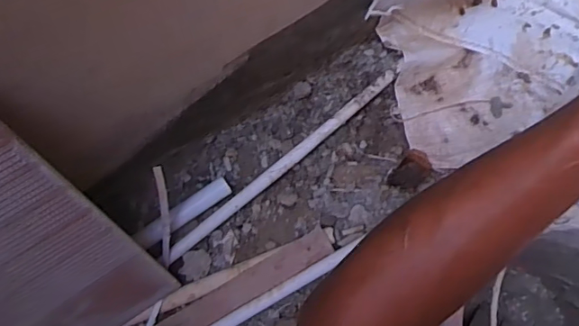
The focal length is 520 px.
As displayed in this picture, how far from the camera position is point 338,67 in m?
0.72

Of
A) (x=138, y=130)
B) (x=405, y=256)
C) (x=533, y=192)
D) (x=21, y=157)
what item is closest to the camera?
(x=533, y=192)

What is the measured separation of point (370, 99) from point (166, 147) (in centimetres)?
27.2

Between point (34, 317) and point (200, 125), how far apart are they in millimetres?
277

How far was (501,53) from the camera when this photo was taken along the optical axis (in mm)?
693

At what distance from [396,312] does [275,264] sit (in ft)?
1.16

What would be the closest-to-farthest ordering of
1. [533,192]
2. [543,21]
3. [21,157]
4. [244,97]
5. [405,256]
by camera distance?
[533,192], [405,256], [21,157], [244,97], [543,21]

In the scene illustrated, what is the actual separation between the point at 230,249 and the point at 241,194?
7.4 cm

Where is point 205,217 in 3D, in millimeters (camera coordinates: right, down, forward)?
(-105, 68, 646)

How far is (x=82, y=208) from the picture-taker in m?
0.45

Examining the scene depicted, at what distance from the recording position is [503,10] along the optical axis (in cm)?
71.8

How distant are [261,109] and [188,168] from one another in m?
0.13

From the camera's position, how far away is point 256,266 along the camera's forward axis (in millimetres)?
641

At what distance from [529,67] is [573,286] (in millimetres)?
287

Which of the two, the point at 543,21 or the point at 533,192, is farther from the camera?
the point at 543,21

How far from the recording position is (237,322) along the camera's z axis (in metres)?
0.62

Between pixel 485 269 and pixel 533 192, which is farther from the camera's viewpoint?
pixel 485 269

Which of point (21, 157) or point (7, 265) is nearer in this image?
point (21, 157)

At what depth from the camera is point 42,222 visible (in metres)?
0.45

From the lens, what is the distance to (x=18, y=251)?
0.47 m

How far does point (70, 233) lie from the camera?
1.552ft

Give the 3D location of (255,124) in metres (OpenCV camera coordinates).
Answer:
(-0.046, -0.052, 0.694)

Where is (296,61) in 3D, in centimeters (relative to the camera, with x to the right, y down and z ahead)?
(0.9, -12.3, 63.0)
